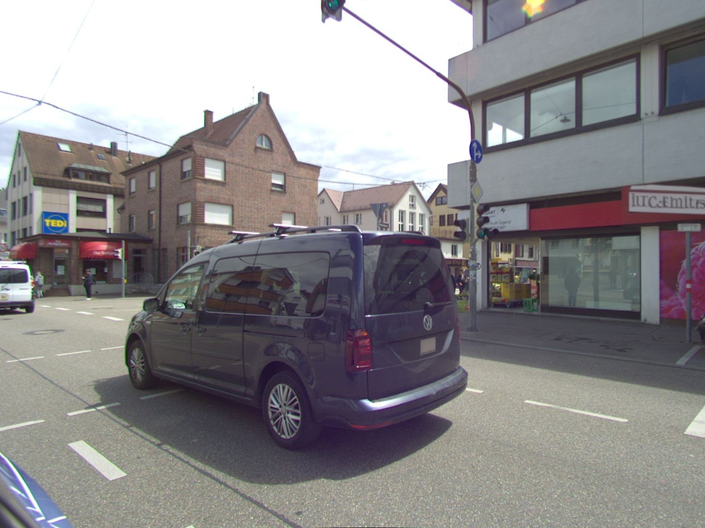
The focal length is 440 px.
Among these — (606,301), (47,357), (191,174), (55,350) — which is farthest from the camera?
(191,174)

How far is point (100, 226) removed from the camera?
45583 millimetres

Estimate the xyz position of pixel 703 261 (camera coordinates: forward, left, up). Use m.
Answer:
(10.30, -8.52, 0.07)

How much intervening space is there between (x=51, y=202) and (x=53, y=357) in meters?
42.2

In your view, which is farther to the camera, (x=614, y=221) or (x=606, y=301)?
(x=606, y=301)

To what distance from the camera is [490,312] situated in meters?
3.20

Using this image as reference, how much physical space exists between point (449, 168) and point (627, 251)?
20.5 ft

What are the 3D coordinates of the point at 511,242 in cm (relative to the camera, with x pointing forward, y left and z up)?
(1587, -585, 78)

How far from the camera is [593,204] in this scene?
468 inches

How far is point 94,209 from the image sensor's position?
45521 millimetres

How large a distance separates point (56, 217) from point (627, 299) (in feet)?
154

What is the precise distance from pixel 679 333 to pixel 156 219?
32.6m

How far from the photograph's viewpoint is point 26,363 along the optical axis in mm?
7532

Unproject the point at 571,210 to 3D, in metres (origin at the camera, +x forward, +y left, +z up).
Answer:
(12.32, -6.27, 1.49)

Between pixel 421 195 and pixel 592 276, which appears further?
pixel 421 195

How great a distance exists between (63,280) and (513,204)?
3027cm

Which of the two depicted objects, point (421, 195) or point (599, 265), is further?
point (421, 195)

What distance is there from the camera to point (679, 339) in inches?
354

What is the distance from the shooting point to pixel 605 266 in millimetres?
12291

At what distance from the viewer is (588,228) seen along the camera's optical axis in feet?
40.3

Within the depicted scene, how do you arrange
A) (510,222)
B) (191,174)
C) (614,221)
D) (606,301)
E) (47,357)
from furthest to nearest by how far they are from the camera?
(191,174)
(510,222)
(606,301)
(614,221)
(47,357)

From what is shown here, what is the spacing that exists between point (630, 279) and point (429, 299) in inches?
452

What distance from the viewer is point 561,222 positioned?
12.5m
